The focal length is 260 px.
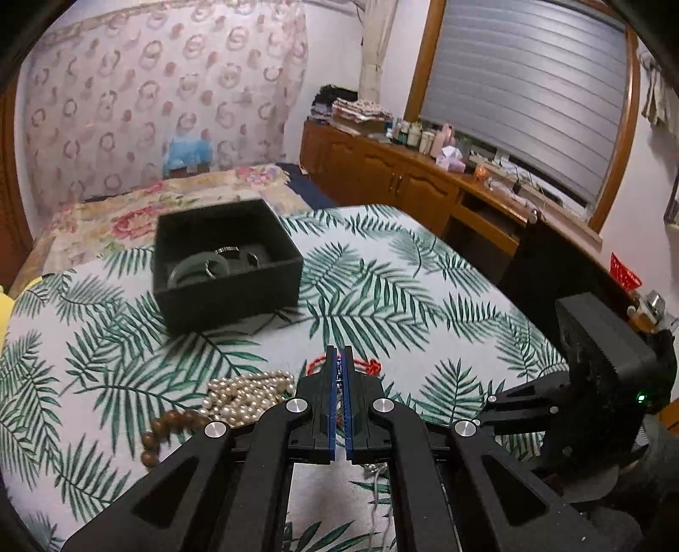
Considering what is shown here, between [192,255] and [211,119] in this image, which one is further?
[211,119]

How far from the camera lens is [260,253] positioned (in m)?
0.293

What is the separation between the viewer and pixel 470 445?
0.057 metres

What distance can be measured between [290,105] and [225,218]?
2027 mm

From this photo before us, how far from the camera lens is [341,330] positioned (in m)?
0.243

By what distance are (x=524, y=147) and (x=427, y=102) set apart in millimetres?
798

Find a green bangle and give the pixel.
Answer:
(186,269)

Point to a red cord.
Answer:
(368, 365)

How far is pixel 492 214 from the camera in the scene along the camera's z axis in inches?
42.79

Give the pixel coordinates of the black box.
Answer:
(229, 268)

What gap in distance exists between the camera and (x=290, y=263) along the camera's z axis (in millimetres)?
212

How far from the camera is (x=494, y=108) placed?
1.114 m

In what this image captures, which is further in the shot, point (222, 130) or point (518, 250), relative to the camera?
point (222, 130)

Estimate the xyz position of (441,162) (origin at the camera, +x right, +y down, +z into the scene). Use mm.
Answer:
(538, -667, 1187)

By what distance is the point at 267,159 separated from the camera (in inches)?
75.21

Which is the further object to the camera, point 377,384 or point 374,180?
point 374,180

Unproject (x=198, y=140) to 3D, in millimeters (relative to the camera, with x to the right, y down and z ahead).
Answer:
(-1048, -1101, 1505)

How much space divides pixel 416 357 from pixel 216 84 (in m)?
2.100

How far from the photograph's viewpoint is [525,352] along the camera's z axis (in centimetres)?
26.6

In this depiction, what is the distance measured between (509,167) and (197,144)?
211.6 centimetres
